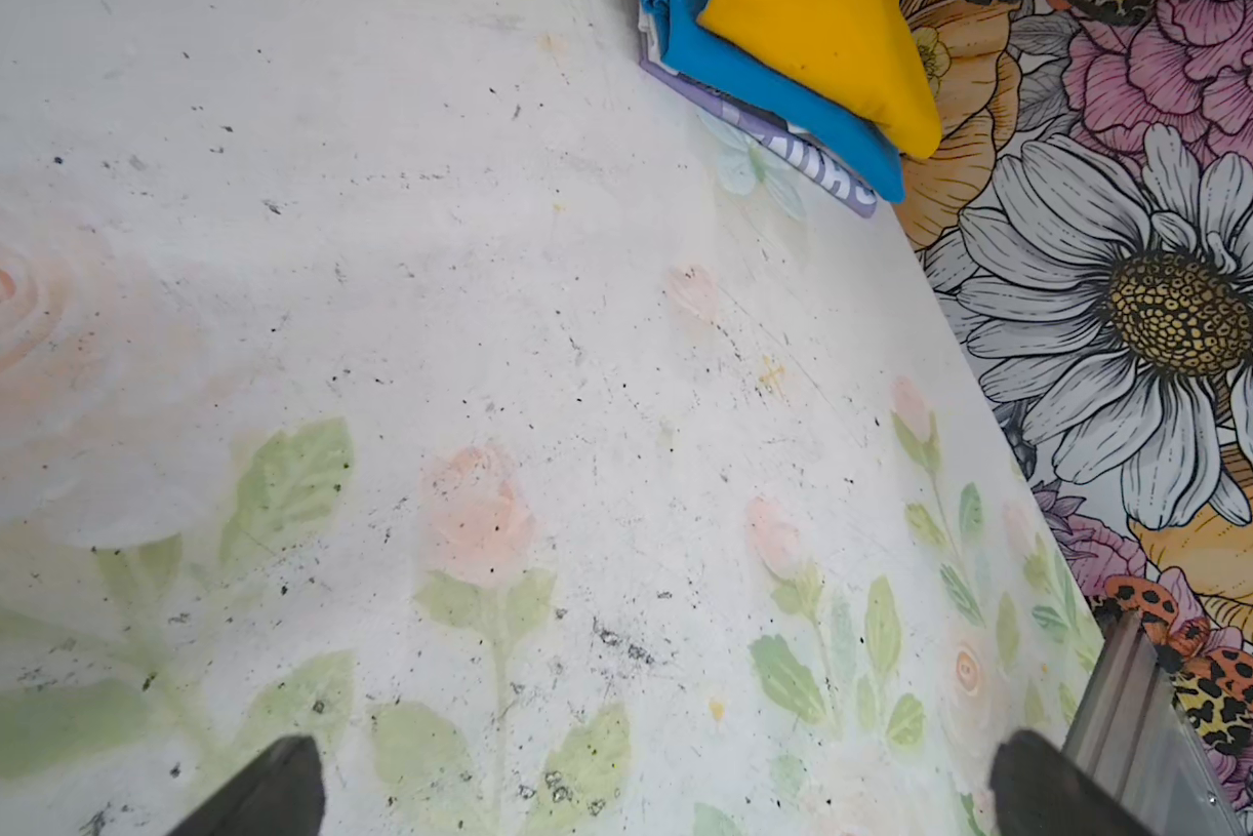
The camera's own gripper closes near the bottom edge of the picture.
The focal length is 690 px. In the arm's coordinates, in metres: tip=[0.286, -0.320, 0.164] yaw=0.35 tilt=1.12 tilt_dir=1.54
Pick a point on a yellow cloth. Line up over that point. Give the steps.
Yellow cloth: pixel (805, 7)
Going straight down, the gripper lands at: (335, 804)
Error right in the picture ≈ 0.156 m
Error up in the picture ≈ 0.377 m
Picture right, in the arm's axes = (cos(yaw), sin(yaw)) = (cos(0.35), sin(0.35)) = (0.939, 0.343)
Picture up, in the arm's axes = (-sin(yaw), cos(yaw)) = (-0.343, 0.939)
Move = error right * picture right + error up * picture up = 0.156 * (0.939, 0.343) + 0.377 * (-0.343, 0.939) = (0.017, 0.408) m
Goal = tip + move = (0.286, -0.320) + (0.017, 0.408) = (0.303, 0.088) m
Distance to move = sqrt(0.017^2 + 0.408^2) = 0.408 m
Lined up already (within 0.02 m)? 0.408 >= 0.02, so no
